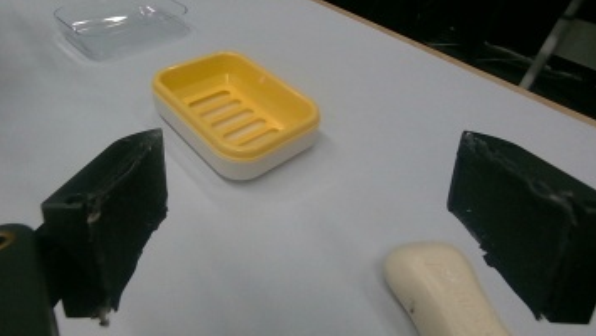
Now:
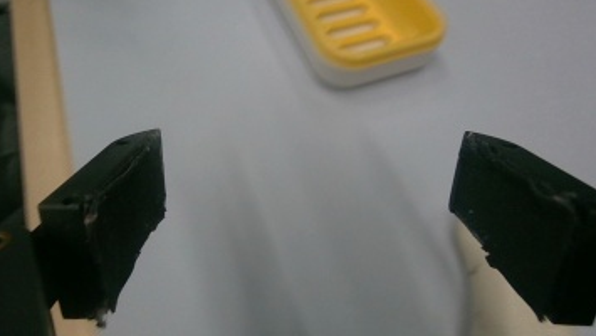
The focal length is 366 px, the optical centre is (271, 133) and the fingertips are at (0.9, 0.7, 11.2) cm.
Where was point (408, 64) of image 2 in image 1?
[300, 146]
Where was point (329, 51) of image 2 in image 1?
[229, 149]
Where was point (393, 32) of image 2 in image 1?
[279, 124]
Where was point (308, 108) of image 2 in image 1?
[222, 207]
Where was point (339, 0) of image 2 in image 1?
[228, 109]
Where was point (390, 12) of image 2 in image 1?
[272, 109]
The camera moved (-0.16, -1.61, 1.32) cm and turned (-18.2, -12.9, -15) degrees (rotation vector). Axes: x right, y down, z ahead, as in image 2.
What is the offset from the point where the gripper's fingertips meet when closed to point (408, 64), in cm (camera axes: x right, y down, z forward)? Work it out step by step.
Same point in image 1: (300, 146)
Lens distortion: small
Without the rotation = (300, 146) rotated by (18.2, 12.9, 15) degrees = (400, 45)
Parallax in y = 45 - 64 = -19 px
Pixels from centre = 45 - 133 = -88 px
Depth = (focal length * move down - pixels from centre * move ahead) / parallax = (366 * (-1.61) - (-88) * 1.32) / (-19) = (-589.26 - (-116.16)) / (-19) = -473.1 / (-19) = 24.9 cm
Right of the camera = (x - centre x) * depth / focal length = (408 - 271) * 24.9 / 366 = 9.3 cm
Down from the camera = (y - centre y) * depth / focal length = (64 - 133) * 24.9 / 366 = -4.7 cm
From the fingertips = (right, down, depth) - fingertips = (9.3, -4.7, 24.9) - (0.9, 0.7, 11.2) = (8.4, -5.4, 13.7) cm
If I closed now, would that point be between the fingertips? no
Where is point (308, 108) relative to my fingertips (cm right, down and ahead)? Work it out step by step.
Same point in image 1: (222, 207)
Lens distortion: small
Without the rotation = (222, 207) rotated by (18.2, 12.9, 15) degrees = (303, 86)
Parallax in y = 86 - 108 = -22 px
Pixels from centre = 86 - 133 = -47 px
Depth = (focal length * move down - pixels from centre * move ahead) / parallax = (366 * (-1.61) - (-47) * 1.32) / (-22) = (-589.26 - (-62.04)) / (-22) = -527.22 / (-22) = 24.0 cm
Right of the camera = (x - centre x) * depth / focal length = (308 - 271) * 24.0 / 366 = 2.4 cm
Down from the camera = (y - centre y) * depth / focal length = (108 - 133) * 24.0 / 366 = -1.6 cm
From the fingertips = (right, down, depth) - fingertips = (2.4, -1.6, 24.0) - (0.9, 0.7, 11.2) = (1.5, -2.3, 12.8) cm
If I closed now, would that point be between the fingertips? no
